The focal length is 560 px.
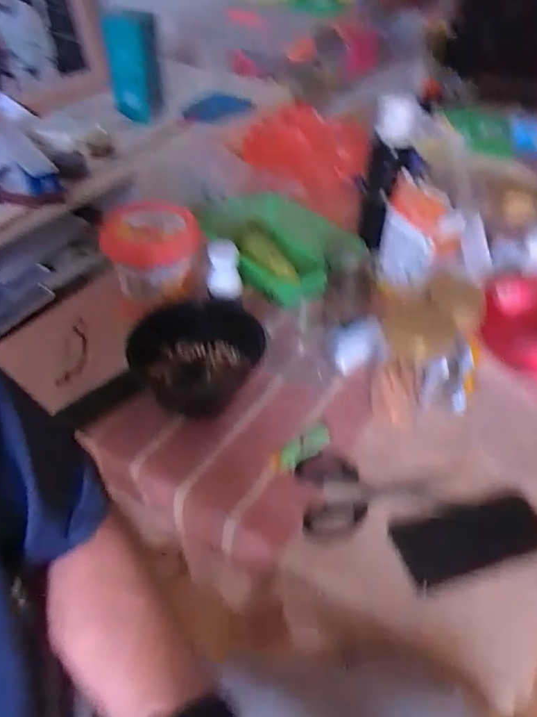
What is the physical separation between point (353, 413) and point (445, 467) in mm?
125

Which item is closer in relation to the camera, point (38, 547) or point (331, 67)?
point (38, 547)

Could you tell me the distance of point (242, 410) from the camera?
2.193ft

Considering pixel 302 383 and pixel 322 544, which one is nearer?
pixel 322 544

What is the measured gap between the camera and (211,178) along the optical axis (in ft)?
3.308

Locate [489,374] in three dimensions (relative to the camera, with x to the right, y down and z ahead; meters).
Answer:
(0.286, 0.020, 0.722)

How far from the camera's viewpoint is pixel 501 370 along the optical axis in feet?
2.371

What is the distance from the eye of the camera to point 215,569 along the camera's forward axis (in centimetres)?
65.4

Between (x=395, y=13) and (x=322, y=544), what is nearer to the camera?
(x=322, y=544)

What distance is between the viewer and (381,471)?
655mm

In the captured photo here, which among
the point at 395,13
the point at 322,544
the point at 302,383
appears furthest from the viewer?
the point at 395,13

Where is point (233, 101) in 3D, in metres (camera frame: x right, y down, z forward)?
(-0.075, -0.549, 1.179)

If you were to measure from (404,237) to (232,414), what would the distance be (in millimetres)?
363

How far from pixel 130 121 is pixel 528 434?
2.993 feet

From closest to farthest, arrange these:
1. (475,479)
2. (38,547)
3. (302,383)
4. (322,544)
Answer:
1. (38,547)
2. (322,544)
3. (475,479)
4. (302,383)

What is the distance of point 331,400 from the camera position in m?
0.720

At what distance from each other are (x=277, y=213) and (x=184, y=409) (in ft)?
1.459

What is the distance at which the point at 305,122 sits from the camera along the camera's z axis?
107.1cm

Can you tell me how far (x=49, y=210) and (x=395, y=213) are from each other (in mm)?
527

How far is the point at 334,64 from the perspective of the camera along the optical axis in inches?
57.51

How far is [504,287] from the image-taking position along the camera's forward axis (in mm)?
843

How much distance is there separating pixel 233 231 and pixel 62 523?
667 millimetres

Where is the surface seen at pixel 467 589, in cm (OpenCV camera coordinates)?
(18.8, 21.8, 53.1)
